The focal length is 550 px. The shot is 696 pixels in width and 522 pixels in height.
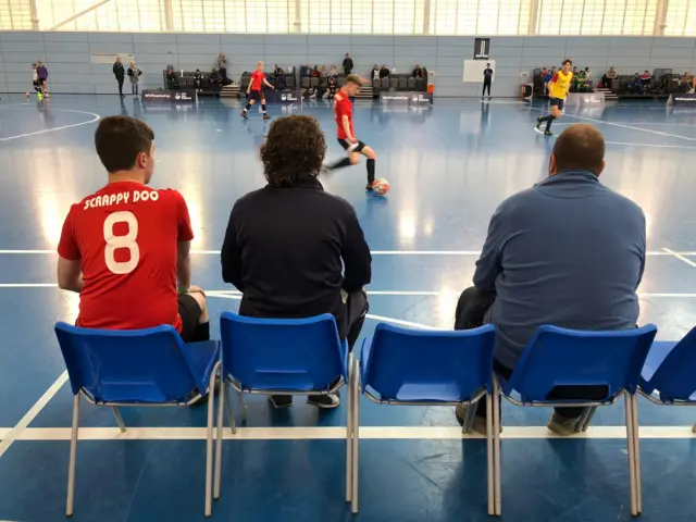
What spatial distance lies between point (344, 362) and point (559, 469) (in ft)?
4.19

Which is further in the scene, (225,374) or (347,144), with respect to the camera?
(347,144)

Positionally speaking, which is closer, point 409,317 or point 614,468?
point 614,468

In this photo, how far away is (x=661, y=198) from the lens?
807 cm

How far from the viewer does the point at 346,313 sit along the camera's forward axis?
9.63ft

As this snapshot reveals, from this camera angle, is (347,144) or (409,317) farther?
(347,144)

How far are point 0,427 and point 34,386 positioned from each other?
1.38 feet

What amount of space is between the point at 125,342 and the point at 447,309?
2.92 meters

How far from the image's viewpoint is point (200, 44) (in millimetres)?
26203

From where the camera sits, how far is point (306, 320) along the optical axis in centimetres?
228

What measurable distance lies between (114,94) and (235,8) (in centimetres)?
720

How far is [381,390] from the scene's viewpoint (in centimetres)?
247

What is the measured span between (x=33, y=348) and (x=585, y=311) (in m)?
3.66

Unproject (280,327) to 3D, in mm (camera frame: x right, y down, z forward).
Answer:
(-286, 281, 2295)

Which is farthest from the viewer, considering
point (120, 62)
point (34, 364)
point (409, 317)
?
point (120, 62)

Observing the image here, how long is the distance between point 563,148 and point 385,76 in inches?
968

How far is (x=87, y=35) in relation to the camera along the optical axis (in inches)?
1021

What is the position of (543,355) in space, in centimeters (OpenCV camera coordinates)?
(82, 40, 230)

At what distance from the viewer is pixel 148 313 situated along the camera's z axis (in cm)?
257

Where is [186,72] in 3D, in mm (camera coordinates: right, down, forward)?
(-7690, -8985, 25984)

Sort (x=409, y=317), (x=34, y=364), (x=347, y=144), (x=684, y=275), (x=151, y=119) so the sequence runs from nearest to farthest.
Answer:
(x=34, y=364)
(x=409, y=317)
(x=684, y=275)
(x=347, y=144)
(x=151, y=119)

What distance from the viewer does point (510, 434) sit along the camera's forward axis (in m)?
3.06

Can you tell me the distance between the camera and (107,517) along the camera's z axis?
2492 millimetres
